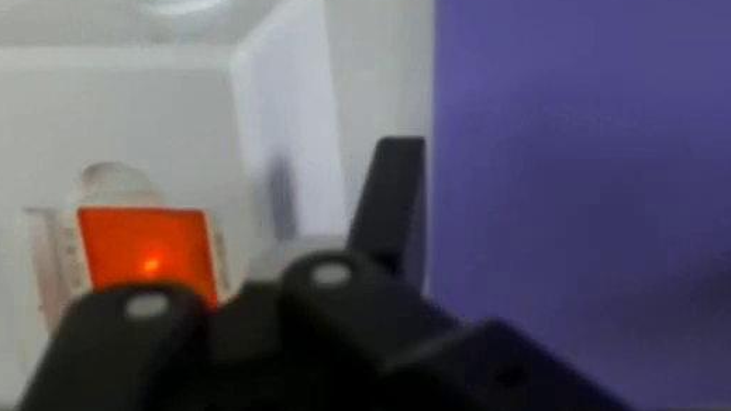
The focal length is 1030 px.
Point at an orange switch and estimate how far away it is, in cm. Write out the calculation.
Position in the image: (144, 242)
Opposite edges: (86, 256), (211, 256)
Size in the image = 211 - 86 = 125 px
Physical size ≈ 2.1 cm
Distance = focal length · physical size / size in the image = 1030 · 2.1 / 125 = 17.3 cm
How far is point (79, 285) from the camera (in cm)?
17.2
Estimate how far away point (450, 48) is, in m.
0.188
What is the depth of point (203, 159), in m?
0.157
